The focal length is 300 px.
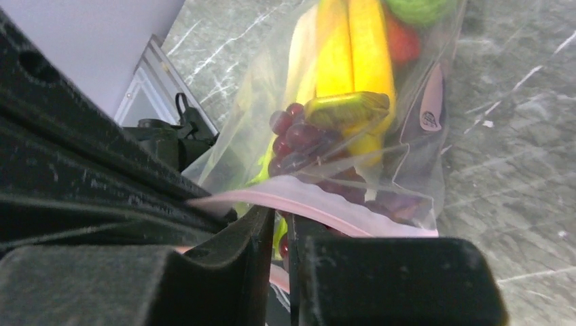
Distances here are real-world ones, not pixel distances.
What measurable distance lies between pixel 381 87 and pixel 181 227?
0.213 metres

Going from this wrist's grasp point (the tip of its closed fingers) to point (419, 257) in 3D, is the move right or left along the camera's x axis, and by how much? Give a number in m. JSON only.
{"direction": "right", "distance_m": 0.020}

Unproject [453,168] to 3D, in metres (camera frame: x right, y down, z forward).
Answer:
(0.162, 0.007, 0.297)

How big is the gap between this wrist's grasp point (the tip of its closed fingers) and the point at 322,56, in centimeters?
18.3

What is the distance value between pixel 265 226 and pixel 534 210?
10.72 inches

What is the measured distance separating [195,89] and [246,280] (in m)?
0.498

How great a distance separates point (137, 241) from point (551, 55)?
1.129 ft

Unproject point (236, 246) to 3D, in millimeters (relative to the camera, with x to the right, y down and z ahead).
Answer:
(-15, 23, 80)

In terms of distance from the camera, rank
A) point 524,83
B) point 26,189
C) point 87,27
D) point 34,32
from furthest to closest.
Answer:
point 87,27, point 34,32, point 524,83, point 26,189

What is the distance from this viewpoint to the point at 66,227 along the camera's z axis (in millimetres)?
87

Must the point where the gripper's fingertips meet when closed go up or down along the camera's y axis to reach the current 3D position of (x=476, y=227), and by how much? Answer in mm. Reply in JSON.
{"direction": "down", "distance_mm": 46}

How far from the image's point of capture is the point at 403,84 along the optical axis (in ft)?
0.891

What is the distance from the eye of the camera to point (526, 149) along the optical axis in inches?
10.43

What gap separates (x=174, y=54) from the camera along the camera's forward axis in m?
0.555

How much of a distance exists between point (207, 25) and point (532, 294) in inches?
22.09

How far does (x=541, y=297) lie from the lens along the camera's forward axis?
0.257 meters

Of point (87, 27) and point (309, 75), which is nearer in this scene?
point (309, 75)

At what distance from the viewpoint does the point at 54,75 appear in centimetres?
7.8

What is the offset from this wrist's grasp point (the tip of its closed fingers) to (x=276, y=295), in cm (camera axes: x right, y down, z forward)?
(-1.7, 16.5, 25.5)

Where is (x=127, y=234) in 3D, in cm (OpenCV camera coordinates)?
(-5.6, 2.5, 9.9)

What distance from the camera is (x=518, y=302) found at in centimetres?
26.6

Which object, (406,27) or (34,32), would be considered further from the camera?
(34,32)

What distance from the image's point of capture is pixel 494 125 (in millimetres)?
279

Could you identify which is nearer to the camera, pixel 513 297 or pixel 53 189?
pixel 53 189

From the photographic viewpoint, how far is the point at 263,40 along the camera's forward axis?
43.2 cm

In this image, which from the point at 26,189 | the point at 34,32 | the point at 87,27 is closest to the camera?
the point at 26,189

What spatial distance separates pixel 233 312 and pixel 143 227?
52 millimetres
